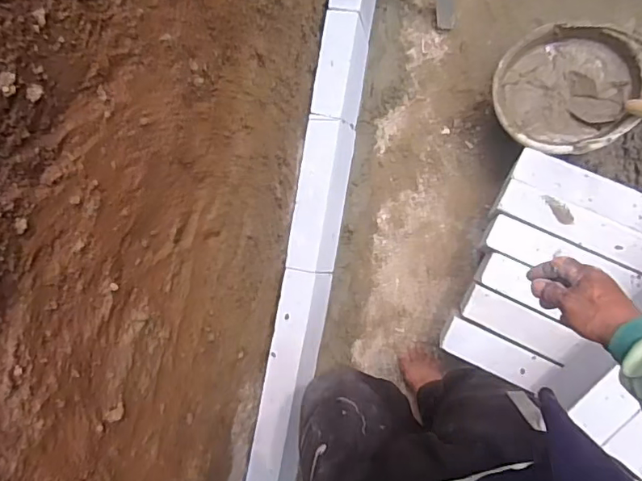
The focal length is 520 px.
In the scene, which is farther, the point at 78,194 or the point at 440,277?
the point at 440,277

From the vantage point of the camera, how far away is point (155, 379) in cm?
69.2

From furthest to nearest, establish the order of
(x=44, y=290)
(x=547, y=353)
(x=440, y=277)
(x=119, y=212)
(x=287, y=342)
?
(x=440, y=277) → (x=287, y=342) → (x=547, y=353) → (x=119, y=212) → (x=44, y=290)

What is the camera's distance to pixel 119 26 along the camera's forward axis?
52.6cm

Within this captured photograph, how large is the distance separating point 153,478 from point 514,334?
2.475ft

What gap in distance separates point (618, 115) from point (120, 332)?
106.7 cm

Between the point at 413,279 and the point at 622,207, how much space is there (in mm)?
495

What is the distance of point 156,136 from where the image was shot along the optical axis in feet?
2.01

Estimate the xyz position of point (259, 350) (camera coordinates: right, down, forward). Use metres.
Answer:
(-0.135, 0.243, 1.133)

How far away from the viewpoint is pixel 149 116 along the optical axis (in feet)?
1.96

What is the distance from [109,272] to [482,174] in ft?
3.28

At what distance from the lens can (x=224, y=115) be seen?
79.2cm

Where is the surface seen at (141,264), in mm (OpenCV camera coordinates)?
(-218, 29, 628)

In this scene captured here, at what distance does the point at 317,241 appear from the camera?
119.0cm

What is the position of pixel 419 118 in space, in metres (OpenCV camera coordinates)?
(0.253, -0.314, 1.336)

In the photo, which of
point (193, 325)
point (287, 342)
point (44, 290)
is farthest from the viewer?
point (287, 342)

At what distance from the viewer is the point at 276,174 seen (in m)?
1.06

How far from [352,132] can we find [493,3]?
18.58 inches

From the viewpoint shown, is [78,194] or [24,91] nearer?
[24,91]

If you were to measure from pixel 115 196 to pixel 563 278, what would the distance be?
0.52 m

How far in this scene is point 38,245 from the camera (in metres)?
0.46

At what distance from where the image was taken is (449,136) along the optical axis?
1320 millimetres

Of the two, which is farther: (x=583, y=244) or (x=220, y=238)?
(x=583, y=244)
